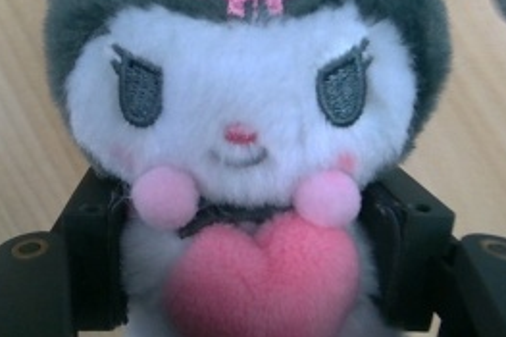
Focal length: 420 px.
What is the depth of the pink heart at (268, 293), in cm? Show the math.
True size ≈ 2.9 cm
Edges: (177, 265), (342, 317)
Apparent size = √((342 − 177)² + (317 − 265)²) = 173 px
Distance = focal length × true size ÷ apparent size = 420 × 2.9 ÷ 173 = 7.0 cm
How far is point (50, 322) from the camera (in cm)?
5.3
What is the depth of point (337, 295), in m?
0.070
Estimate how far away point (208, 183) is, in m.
0.074
